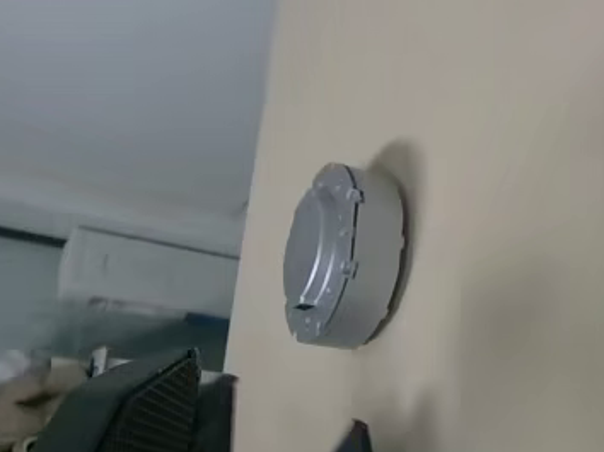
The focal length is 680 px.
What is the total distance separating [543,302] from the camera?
0.213 meters

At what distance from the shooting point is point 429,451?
0.839 feet

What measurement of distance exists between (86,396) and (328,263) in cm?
23.2

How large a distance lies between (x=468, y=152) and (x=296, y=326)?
0.116 meters

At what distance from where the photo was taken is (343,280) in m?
0.301

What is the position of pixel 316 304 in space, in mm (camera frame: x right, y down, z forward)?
(7, 36, 308)

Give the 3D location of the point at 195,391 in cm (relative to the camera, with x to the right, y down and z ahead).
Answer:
(-1.6, 2.5, 10.0)

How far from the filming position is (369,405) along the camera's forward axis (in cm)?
31.0

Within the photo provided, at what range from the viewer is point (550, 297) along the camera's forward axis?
210 mm

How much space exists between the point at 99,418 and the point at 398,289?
0.249 meters

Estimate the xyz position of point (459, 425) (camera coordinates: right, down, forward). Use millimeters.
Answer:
(58, 74, 240)

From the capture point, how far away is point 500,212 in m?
0.247

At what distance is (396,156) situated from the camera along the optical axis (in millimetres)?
336

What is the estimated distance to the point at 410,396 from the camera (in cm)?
27.8

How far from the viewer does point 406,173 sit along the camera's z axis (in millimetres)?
323
